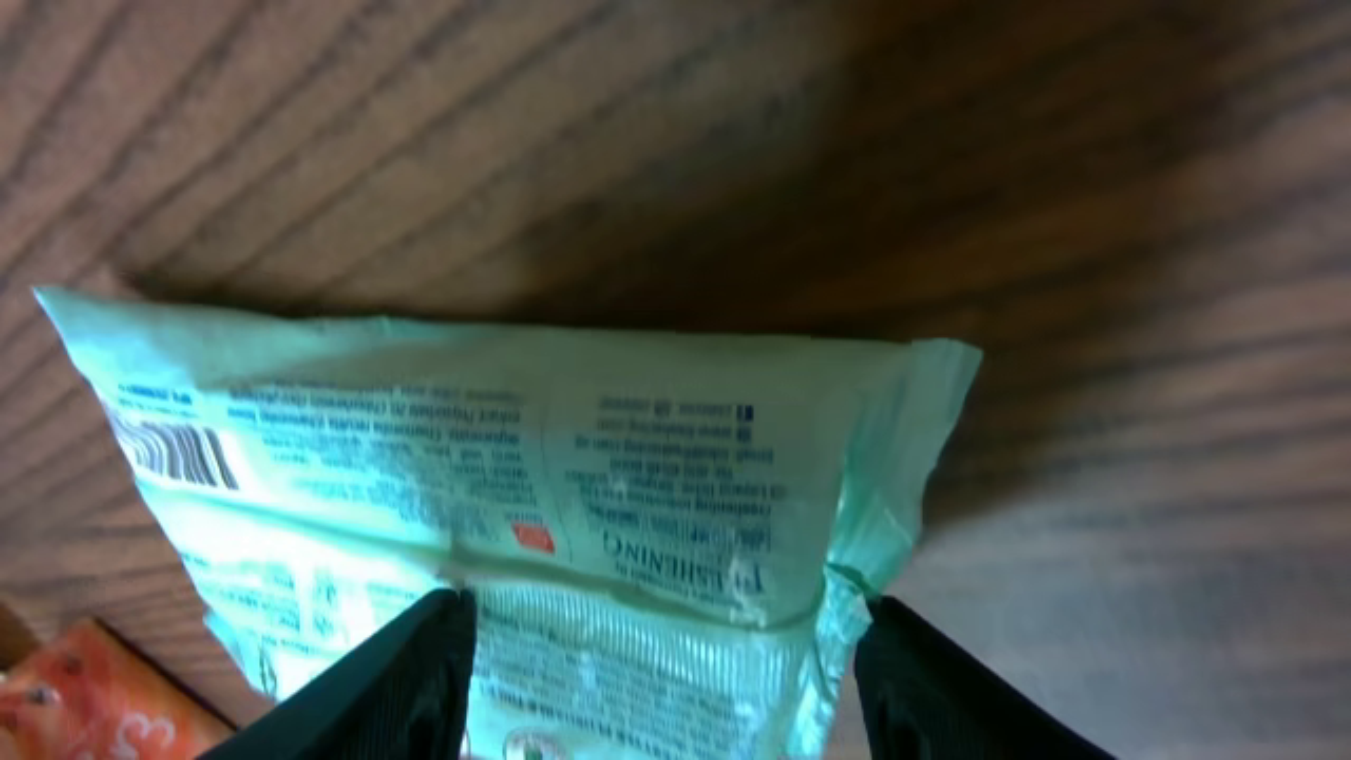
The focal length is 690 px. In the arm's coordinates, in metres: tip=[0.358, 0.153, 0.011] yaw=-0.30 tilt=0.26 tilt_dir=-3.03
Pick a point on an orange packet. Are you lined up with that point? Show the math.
Orange packet: at (91, 708)
Where the gripper would land: (695, 540)
Gap right in the image ≈ -0.151 m
Gap up in the image ≈ -0.081 m
Image right, in the arm's axes = (cos(yaw), sin(yaw)) = (cos(-0.30), sin(-0.30)) = (0.955, -0.296)
Image up, in the arm's axes = (-sin(yaw), cos(yaw)) = (0.296, 0.955)
Move = gap right × image right + gap up × image up = -0.151 × (0.955, -0.296) + (-0.081) × (0.296, 0.955) = (-0.168, -0.033) m
Goal = tip + move = (0.358, 0.153) + (-0.168, -0.033) = (0.190, 0.120) m
Distance to move = √((-0.168)² + (-0.033)²) = 0.171 m
Lined up (within 0.02 m)? 0.171 ≥ 0.02, so no
